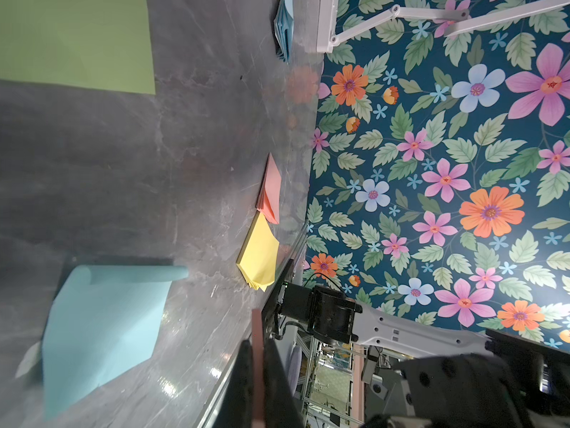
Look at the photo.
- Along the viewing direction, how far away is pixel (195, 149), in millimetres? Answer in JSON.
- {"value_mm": 166}
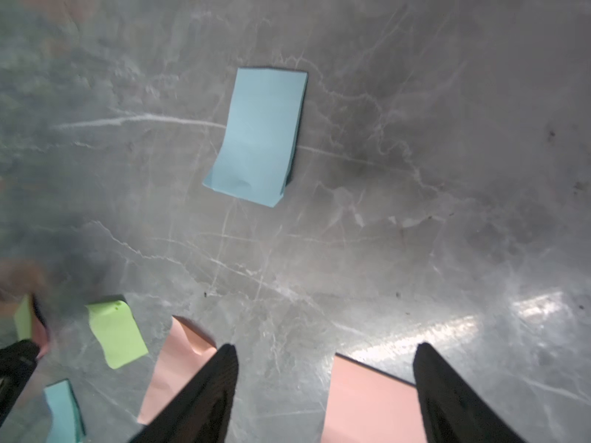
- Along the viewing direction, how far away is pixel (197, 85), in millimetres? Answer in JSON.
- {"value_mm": 186}
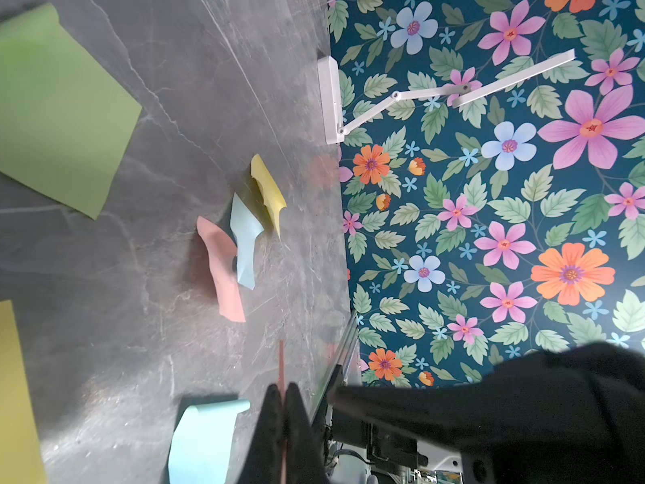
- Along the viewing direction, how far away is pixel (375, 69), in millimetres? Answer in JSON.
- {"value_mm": 649}
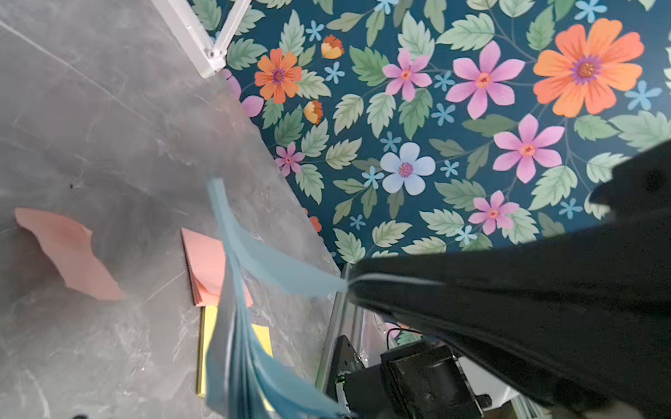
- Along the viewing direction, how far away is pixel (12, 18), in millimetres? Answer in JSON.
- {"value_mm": 256}
